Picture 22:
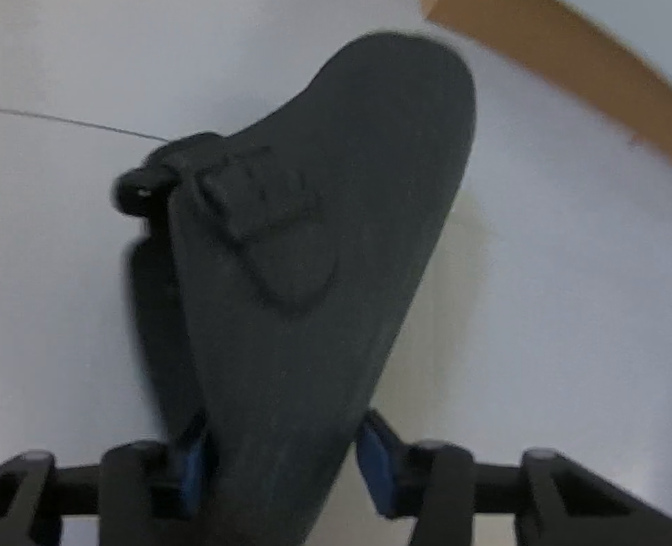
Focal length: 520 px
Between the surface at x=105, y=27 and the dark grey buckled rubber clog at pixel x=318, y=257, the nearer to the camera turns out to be the dark grey buckled rubber clog at pixel x=318, y=257.
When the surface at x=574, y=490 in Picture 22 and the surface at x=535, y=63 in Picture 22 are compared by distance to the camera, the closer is the surface at x=574, y=490 in Picture 22.
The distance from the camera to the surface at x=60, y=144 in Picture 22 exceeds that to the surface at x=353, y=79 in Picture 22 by 2.6 inches.
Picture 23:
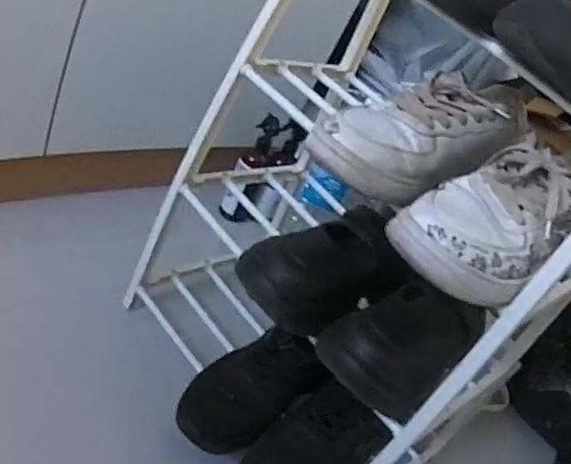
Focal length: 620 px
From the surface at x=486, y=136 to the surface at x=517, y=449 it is 23.3 inches.
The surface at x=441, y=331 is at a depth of 22.9 inches.
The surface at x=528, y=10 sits 16.8 inches from the camera.
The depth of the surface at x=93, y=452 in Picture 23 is 25.0 inches.
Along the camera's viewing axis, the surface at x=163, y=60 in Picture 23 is 36.3 inches out.
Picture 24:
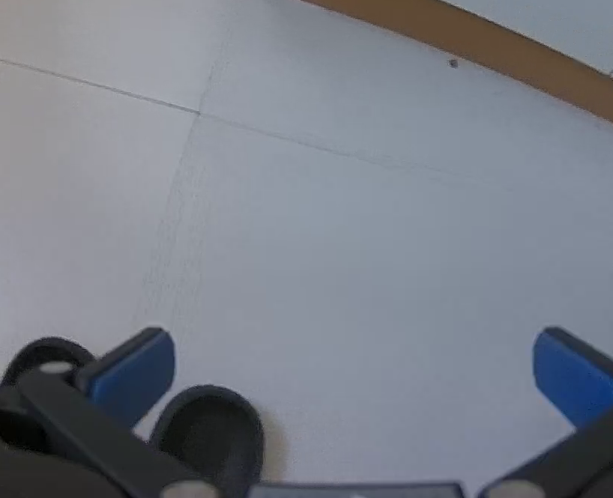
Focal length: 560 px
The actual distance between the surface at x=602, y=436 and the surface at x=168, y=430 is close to 16.2 inches.
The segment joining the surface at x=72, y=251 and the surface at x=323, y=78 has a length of 14.2 inches.
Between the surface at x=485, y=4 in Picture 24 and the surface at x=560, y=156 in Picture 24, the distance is 9.5 inches.
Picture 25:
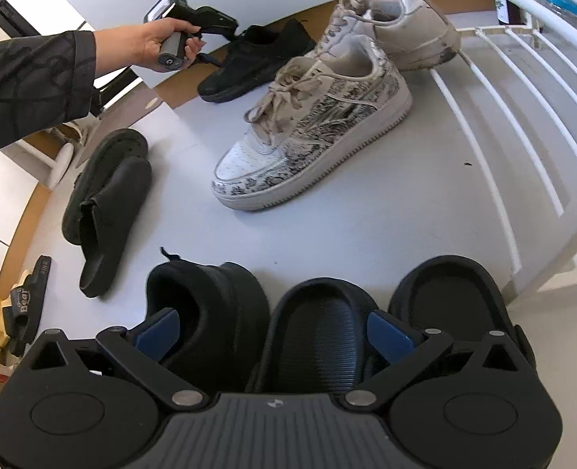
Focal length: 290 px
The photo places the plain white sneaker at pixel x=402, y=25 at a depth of 10.6 inches.
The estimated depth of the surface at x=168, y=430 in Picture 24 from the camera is 17.1 inches.
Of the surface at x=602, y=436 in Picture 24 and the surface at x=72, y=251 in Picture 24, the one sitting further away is the surface at x=72, y=251 in Picture 24.
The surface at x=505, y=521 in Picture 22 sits 9.1 inches from the camera.
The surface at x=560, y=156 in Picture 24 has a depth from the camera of 28.5 inches.
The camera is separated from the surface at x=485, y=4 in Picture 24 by 25.0 inches.
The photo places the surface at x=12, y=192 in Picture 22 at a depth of 8.2 inches.
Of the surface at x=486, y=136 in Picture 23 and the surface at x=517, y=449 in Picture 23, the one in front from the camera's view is the surface at x=486, y=136 in Picture 23.
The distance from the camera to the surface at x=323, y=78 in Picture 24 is 26.2 inches.
